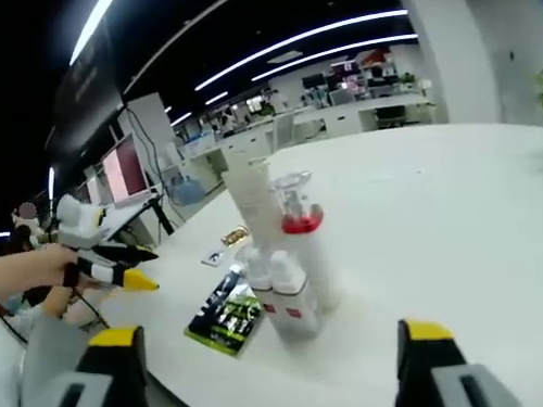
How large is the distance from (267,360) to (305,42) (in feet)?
19.694

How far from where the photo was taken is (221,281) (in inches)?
15.02

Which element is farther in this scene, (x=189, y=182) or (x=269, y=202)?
(x=189, y=182)

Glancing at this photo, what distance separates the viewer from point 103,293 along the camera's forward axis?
0.496m

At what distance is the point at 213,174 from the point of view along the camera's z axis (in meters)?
3.955

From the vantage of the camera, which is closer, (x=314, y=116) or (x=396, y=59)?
(x=314, y=116)

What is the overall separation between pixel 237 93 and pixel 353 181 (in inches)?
215.32

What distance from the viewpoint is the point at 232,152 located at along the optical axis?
9.930 ft

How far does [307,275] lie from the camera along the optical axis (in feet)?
0.742

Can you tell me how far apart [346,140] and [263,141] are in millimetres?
1804

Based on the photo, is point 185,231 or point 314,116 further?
point 314,116

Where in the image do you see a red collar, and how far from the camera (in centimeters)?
(300, 226), 21.2 centimeters

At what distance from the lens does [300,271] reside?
20.1 centimetres

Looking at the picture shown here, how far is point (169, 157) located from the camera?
3839 millimetres

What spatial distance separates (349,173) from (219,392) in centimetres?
60.1

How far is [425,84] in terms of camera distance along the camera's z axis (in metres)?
3.381

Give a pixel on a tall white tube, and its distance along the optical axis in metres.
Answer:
[251,204], 0.240 metres

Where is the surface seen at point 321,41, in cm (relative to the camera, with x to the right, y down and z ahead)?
(120.5, -395.9, 440.5)

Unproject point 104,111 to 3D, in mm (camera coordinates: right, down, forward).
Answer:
(-504, -297, 517)
